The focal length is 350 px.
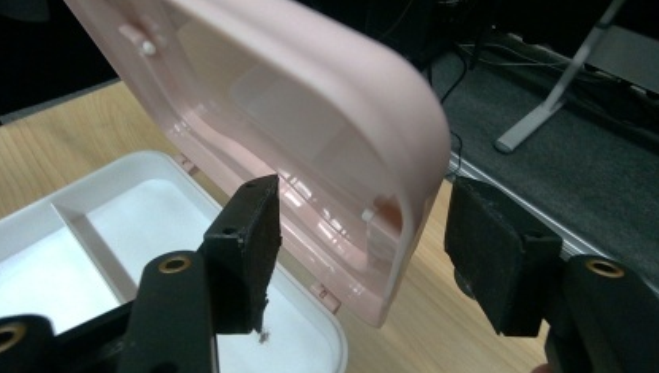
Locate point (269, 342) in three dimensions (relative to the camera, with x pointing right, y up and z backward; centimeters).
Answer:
(-3.6, -9.3, -20.5)

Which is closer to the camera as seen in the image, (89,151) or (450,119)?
(89,151)

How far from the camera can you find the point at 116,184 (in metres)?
0.259

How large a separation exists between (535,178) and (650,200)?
39.2 cm

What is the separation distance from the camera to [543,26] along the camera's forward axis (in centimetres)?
169.6

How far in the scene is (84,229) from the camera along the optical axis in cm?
24.4

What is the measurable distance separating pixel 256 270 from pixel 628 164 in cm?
170.5

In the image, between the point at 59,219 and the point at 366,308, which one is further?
the point at 59,219

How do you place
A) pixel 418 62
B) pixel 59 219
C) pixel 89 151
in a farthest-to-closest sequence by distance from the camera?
pixel 418 62 → pixel 89 151 → pixel 59 219

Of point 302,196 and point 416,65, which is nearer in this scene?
point 302,196

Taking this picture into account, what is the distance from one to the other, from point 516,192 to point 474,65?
0.747m

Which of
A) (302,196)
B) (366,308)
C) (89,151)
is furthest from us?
(89,151)

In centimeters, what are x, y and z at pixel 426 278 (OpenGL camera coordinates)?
(9.8, -9.3, -34.7)

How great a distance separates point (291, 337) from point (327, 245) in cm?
6.2

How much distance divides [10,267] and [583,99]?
1964mm

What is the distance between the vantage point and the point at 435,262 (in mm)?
359

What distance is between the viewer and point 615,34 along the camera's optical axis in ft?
3.892

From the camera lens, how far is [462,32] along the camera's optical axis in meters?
1.727

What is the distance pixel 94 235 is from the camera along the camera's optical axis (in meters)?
0.243

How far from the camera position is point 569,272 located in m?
0.065

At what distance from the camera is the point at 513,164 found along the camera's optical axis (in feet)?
4.240

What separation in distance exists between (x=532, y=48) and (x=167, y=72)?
2.059m

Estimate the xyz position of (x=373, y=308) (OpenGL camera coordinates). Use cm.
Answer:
(2.3, -6.3, -17.8)
